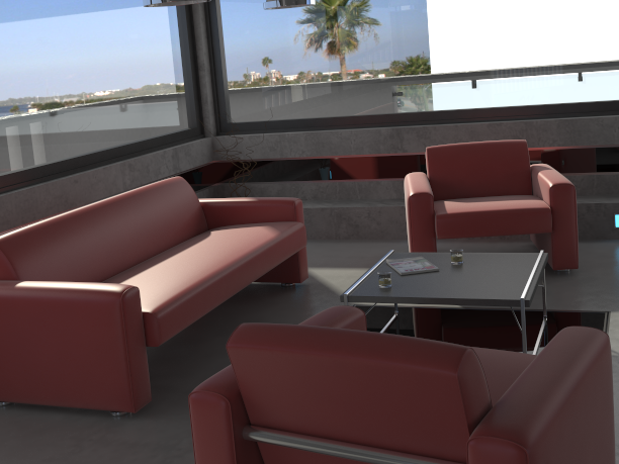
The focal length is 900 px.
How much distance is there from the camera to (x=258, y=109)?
8902mm

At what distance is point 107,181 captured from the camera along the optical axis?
715 centimetres

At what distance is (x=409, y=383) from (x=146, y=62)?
5990mm

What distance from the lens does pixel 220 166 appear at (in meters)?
8.96

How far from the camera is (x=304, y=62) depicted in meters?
8.63

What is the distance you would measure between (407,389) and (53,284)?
2518 mm

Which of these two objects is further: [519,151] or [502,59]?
[502,59]

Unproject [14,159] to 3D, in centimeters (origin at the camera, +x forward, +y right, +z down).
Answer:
(628, -210, -52)

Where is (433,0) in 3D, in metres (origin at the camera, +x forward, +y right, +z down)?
(8.10, 1.12, -2.10)

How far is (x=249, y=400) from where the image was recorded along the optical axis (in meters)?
3.02

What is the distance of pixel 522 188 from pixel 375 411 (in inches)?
185

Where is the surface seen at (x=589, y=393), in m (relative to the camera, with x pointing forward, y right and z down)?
(3.01, 0.91, 0.52)

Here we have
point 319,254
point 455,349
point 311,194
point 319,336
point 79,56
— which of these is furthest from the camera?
point 311,194

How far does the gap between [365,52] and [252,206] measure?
2469 millimetres

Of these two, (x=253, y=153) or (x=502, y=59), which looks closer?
(x=502, y=59)

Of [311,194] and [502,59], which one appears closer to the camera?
[502,59]

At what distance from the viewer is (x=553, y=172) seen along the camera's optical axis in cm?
682

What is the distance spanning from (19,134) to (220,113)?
2.95 metres

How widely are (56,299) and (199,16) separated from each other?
16.0ft

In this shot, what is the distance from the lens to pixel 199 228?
6719 mm

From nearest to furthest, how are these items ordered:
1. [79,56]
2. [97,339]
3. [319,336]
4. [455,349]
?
[455,349] < [319,336] < [97,339] < [79,56]

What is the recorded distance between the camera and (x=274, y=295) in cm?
658

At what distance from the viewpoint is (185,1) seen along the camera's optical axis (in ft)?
17.0
